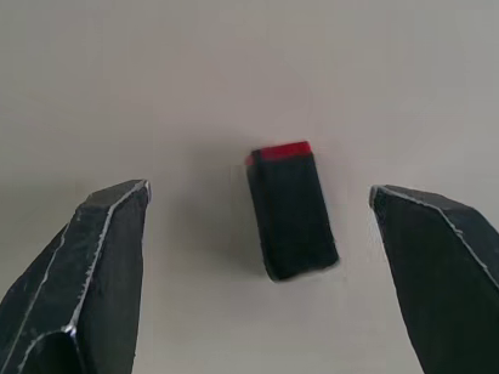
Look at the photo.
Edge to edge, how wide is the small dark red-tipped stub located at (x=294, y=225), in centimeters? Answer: 1.6 centimeters or so.
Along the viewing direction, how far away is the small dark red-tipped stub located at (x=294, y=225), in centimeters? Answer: It's roughly 11.1 centimeters from the lens.
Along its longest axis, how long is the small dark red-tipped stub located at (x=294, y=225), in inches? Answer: 1.2 inches.
